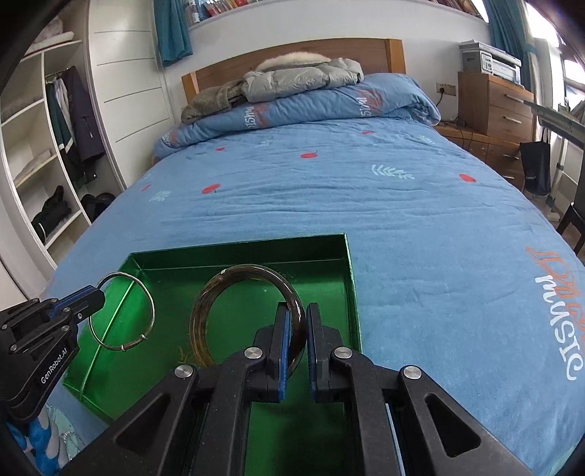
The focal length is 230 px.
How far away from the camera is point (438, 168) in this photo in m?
0.408

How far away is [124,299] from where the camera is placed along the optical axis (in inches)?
9.31

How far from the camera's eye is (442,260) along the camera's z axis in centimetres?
21.5

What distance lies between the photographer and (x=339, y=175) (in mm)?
417

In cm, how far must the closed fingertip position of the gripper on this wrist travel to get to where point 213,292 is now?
5.6

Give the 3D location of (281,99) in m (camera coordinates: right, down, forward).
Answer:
(-0.078, -0.717, 0.902)

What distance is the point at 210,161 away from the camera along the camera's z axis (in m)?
0.662

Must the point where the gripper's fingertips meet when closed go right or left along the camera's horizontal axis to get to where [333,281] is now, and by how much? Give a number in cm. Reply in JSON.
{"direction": "right", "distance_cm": 3.4}

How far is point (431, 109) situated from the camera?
2.666ft

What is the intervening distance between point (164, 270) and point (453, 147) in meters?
0.841

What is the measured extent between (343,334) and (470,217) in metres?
0.268

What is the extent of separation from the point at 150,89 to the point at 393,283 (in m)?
1.941

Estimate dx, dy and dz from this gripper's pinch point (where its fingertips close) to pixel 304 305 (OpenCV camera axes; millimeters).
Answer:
(5, 15, 73)

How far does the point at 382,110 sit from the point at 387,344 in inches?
41.75

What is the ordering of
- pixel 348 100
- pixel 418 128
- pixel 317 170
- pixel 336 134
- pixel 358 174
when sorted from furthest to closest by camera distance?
pixel 348 100 > pixel 418 128 > pixel 336 134 > pixel 317 170 > pixel 358 174

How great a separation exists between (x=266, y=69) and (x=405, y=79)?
0.777 m

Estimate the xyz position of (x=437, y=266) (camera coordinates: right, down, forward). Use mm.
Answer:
(151, 18, 211)

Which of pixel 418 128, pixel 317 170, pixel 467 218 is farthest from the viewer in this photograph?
pixel 418 128

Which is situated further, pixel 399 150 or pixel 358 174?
pixel 399 150

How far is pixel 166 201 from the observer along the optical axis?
466mm

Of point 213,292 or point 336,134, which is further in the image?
point 336,134

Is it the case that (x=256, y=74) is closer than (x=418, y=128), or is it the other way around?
(x=418, y=128)

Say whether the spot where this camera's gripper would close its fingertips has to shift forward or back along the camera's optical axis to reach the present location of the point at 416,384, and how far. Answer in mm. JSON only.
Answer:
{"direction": "back", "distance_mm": 72}

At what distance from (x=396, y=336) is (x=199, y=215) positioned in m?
0.360

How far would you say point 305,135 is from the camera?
0.712m

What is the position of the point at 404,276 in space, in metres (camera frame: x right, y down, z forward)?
(0.108, 0.027, 0.210)

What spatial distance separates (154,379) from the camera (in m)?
0.154
